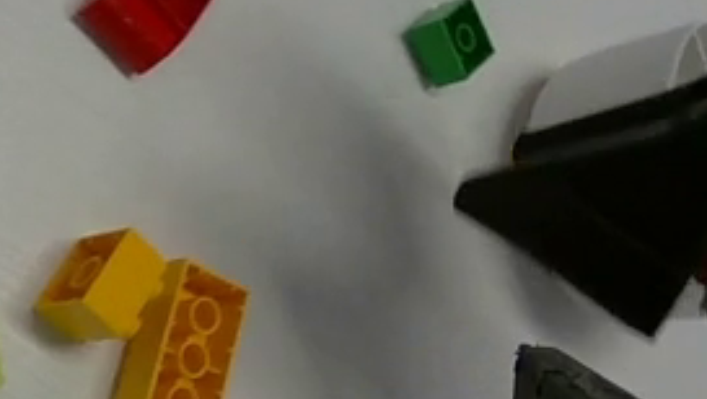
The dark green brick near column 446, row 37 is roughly 3.8 cm across.
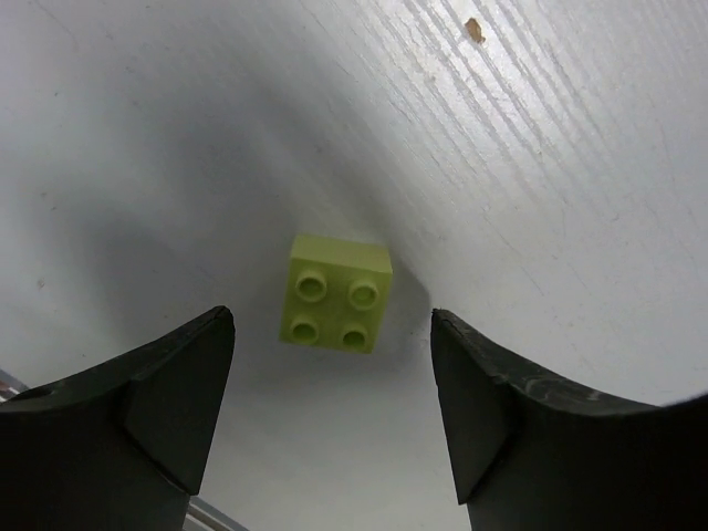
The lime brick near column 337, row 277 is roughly 3.1 cm across.
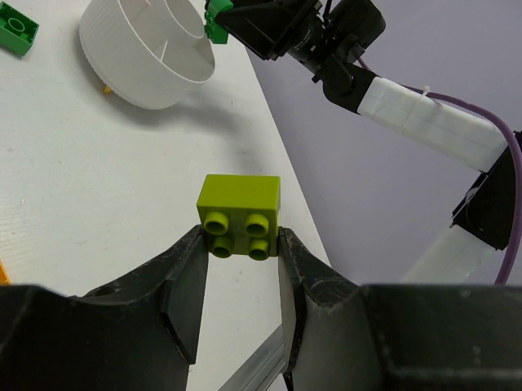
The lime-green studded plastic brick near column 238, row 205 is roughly 3.1 cm across.
